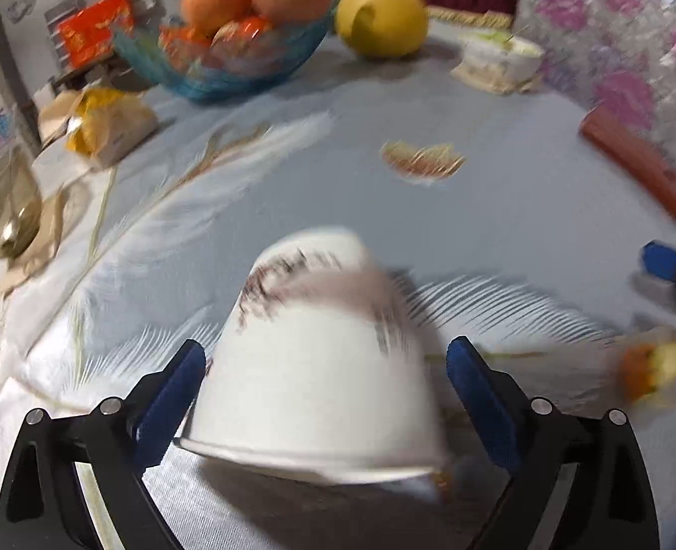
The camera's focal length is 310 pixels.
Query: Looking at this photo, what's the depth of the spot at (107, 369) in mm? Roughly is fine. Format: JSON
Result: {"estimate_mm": 117}
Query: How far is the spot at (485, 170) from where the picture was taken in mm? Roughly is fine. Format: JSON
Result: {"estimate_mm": 193}
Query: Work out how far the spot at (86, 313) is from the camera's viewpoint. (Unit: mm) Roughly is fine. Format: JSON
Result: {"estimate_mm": 134}
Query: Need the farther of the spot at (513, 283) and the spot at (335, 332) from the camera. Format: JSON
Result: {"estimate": "spot at (513, 283)"}
